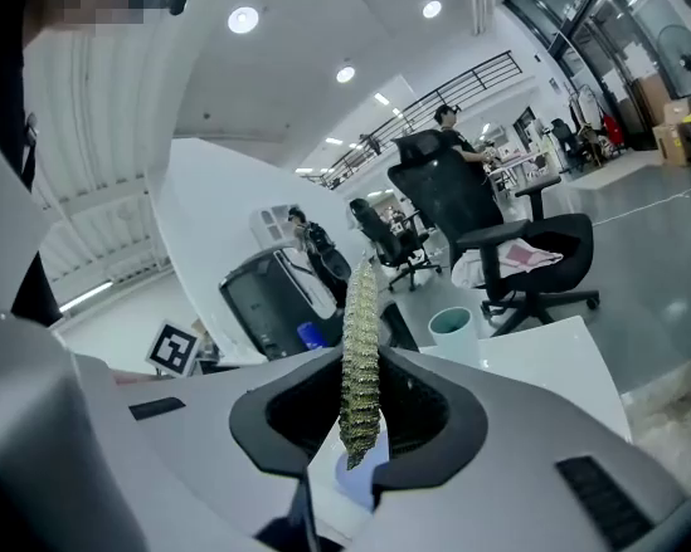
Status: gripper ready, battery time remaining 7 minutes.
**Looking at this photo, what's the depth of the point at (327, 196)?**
Around 446 cm

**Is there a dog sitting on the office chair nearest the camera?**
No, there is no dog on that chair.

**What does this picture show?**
A gripper holds a long, ridged, greenish object above a white table in a bright workspace with office chairs and people in the background.

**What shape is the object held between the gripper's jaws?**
It is long and narrow, with ridges along it and tapered ends.

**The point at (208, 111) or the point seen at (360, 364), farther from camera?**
The point at (208, 111)

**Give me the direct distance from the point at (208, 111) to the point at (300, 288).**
Around 473 cm

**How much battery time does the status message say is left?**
7 minutes

